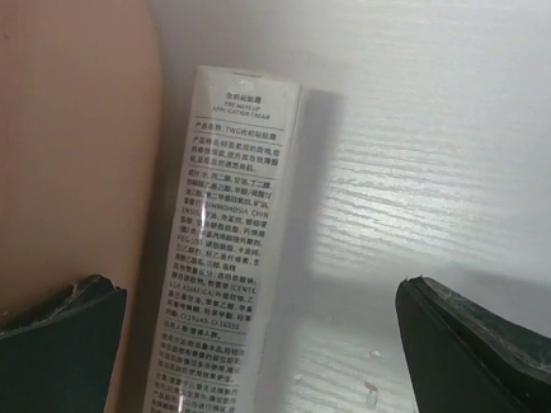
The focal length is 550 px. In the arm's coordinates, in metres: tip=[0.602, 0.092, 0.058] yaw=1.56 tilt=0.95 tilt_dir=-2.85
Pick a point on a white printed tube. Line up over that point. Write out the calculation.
White printed tube: at (216, 295)
Where the gripper would land: (305, 273)
Gap right in the image ~ -0.020 m
Gap up in the image ~ -0.005 m
Image right, in the arm's axes = (cos(yaw), sin(yaw)) = (cos(1.56), sin(1.56)) = (0.011, 1.000)
Image up, in the arm's axes = (-sin(yaw), cos(yaw)) = (-1.000, 0.011)
Move = gap right * image right + gap up * image up = -0.020 * (0.011, 1.000) + (-0.005) * (-1.000, 0.011) = (0.005, -0.020) m
New position = tip + move = (0.602, 0.092) + (0.005, -0.020) = (0.607, 0.072) m
Length of the move = sqrt(0.005**2 + (-0.020)**2) = 0.021 m
Lined up to begin with (within 0.02 m)? 0.021 >= 0.02, so no
